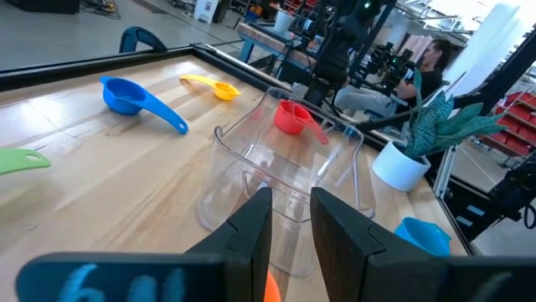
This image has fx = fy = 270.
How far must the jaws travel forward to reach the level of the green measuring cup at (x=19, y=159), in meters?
0.124

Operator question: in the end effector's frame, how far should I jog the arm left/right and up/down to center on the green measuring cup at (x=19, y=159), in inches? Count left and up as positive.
+9.1, -1.2

